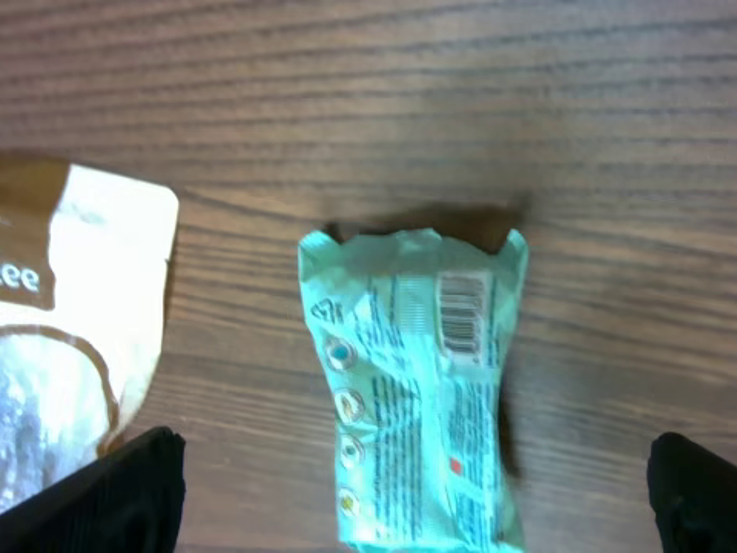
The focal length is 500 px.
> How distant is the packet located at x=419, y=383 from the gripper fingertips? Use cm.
7.2 centimetres
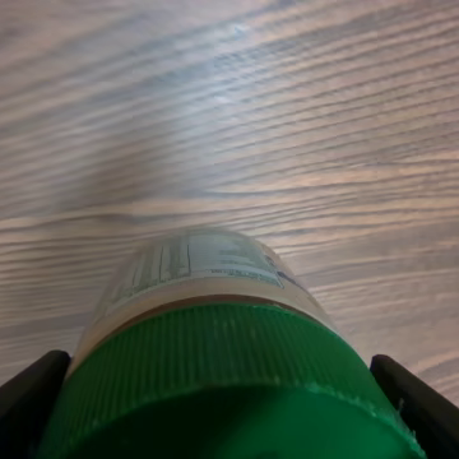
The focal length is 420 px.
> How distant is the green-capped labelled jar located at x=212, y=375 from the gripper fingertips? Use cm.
3.8 centimetres
